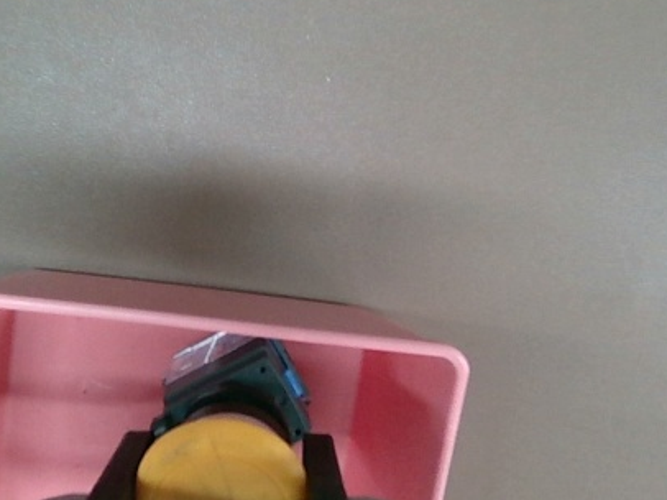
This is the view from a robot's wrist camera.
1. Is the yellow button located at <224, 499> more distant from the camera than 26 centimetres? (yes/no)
No.
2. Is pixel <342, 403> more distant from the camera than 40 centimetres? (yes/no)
No.
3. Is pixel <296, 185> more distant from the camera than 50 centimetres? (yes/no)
No.
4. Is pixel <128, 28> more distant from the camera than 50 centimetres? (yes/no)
No.
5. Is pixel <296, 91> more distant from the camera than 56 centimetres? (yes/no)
No.
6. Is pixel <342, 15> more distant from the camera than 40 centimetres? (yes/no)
No.
